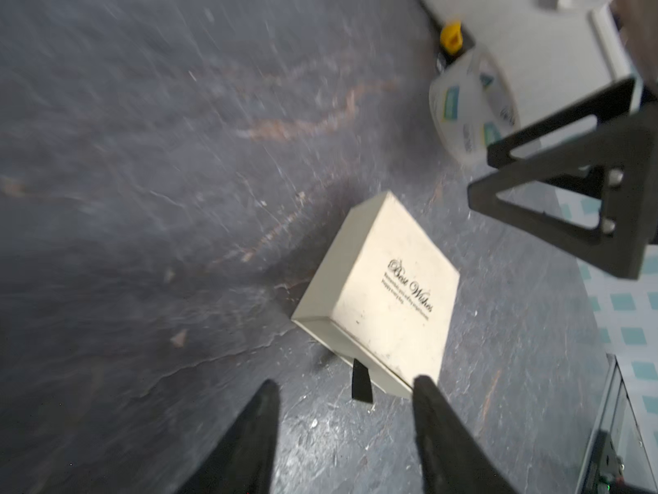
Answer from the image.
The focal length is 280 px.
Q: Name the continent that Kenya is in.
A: Kenya is in Africa.
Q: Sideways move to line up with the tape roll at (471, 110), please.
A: 4.9 in right, approximately.
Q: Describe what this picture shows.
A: A cream gift box with a black tab sits on a dark, marble-like surface, with a roll of tape behind it and dark gripper parts at the edges of the view.
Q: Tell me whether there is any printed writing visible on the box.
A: Yes, there is dark printed writing on top of the box.
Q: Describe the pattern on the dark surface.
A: It has a marble-like pattern with pale veins and brownish-orange streaks.
